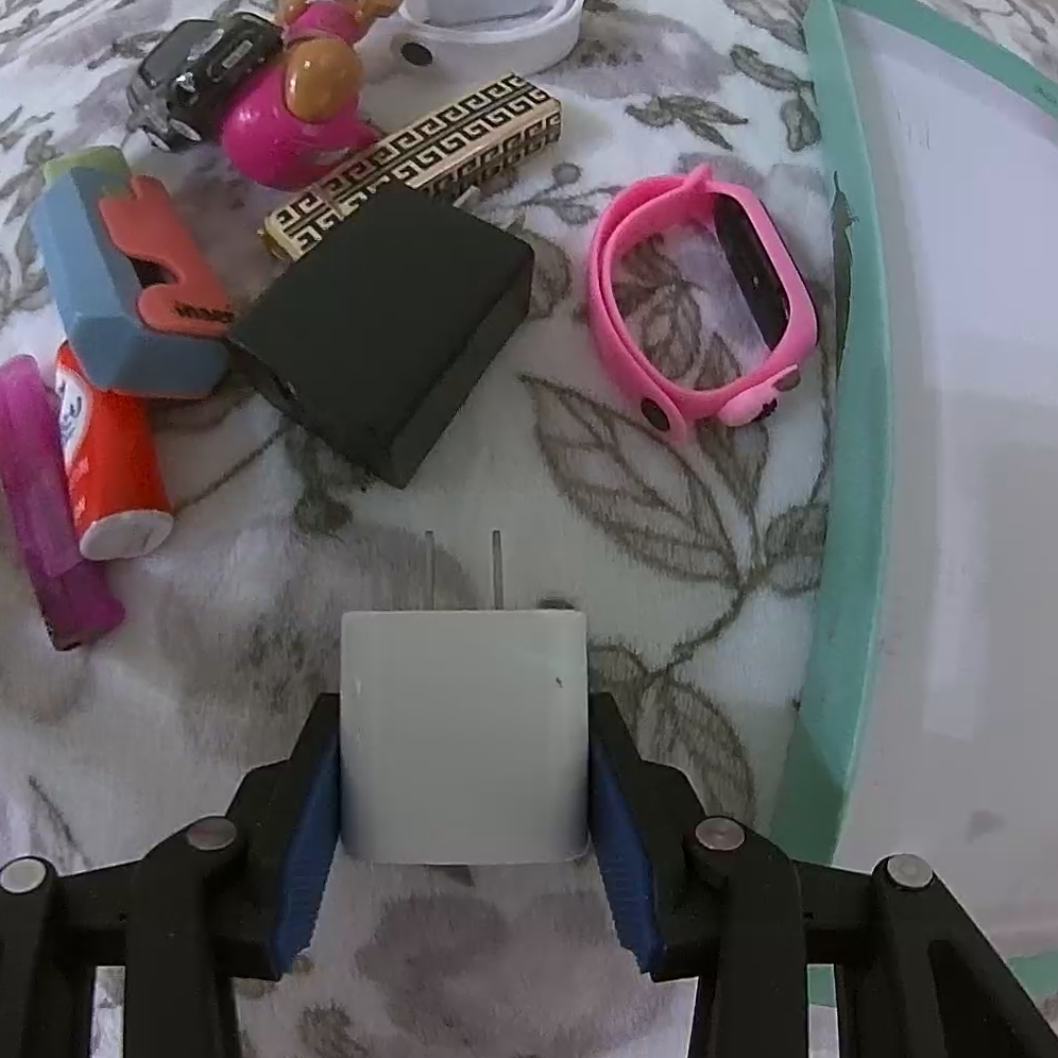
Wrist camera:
Which has less clearance from the photo's top edge, the white plug adapter or the black charger block near (394, 323)? the black charger block
Treating the image as a 2D array with row 0 at the bottom, is the white plug adapter in a lower-numbered row than the black charger block near (394, 323)? yes
